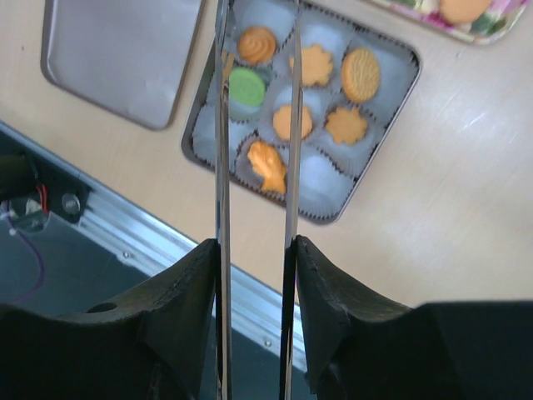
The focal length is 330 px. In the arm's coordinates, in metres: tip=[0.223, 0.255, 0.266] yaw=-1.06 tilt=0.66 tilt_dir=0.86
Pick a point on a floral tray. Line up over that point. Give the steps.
Floral tray: pixel (505, 17)
Going straight down, the gripper lands at: (316, 168)
Error right in the image: about 0.162 m
Error up in the image: about 0.136 m
Image right, in the arm's axes = (cos(yaw), sin(yaw)) = (cos(-1.06), sin(-1.06)) = (0.489, -0.872)
Image up, in the arm's axes = (-sin(yaw), cos(yaw)) = (0.872, 0.489)
Move = error right * image right + error up * image up = 0.162 * (0.489, -0.872) + 0.136 * (0.872, 0.489) = (0.198, -0.075) m
New position = tip + move = (0.223, 0.255) + (0.198, -0.075) = (0.421, 0.180) m
Distance to move = sqrt(0.198^2 + (-0.075)^2) = 0.212 m
Lined up already (within 0.02 m)? 0.212 >= 0.02, so no
